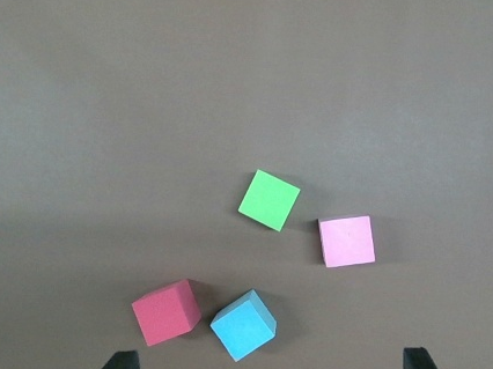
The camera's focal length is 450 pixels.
Tracing a straight line with your finger from the green block at x=270, y=197 toward the pink block at x=167, y=312, do you move left or right?
A) left
B) right
Answer:
A) left
To tow the pink block at x=167, y=312 over to the green block at x=270, y=197, which way should the robot drag it, left or right?
A) left
B) right
Answer:
B) right
